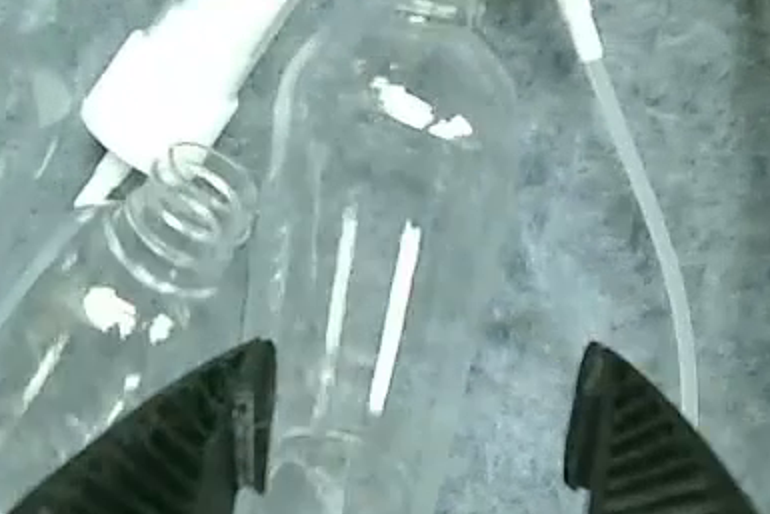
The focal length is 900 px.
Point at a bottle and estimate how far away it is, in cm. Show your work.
Pixel: (387, 207)
Edge pixels: (257, 232), (494, 269)
Size in pixels = sqrt((494 - 257)^2 + (269 - 232)^2) = 240 px
Real size ≈ 4.7 cm
Distance from the camera = focal length * real size / size in pixels = 900 * 4.7 / 240 = 17.6 cm
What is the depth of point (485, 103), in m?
0.17
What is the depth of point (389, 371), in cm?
18.7
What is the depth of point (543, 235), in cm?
17.5
